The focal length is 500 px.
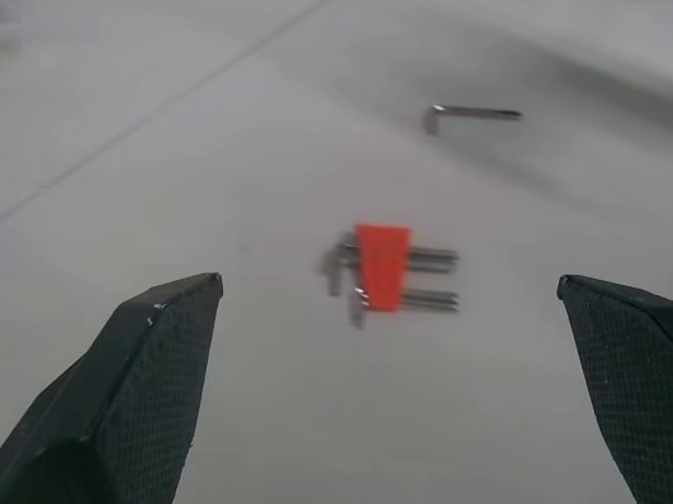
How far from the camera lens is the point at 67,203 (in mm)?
253

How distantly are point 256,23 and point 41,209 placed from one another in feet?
0.692

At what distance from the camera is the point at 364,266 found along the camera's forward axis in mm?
248

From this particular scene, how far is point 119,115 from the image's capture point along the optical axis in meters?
0.294

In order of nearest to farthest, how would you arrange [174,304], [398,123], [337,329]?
1. [174,304]
2. [337,329]
3. [398,123]

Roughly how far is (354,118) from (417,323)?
5.77 inches

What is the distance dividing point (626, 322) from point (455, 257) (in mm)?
180

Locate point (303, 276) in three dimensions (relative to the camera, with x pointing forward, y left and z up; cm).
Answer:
(24.1, 1.6, -1.2)

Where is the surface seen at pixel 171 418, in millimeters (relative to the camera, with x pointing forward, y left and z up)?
(75, 25, -25)

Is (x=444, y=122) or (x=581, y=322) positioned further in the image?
(x=444, y=122)

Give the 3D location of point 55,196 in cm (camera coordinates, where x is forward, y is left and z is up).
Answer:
(25.4, 14.4, 2.8)

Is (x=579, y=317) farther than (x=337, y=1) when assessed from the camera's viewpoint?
No

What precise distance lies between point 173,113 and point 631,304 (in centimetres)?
28.1

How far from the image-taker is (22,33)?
0.326 metres

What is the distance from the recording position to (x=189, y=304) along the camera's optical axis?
0.277 ft

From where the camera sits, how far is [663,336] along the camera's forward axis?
2.77 inches

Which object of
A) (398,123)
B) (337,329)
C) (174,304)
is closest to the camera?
(174,304)

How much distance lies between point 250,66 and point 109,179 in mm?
129

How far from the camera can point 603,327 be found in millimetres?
87

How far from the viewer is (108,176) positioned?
266 mm

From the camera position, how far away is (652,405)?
7.2cm
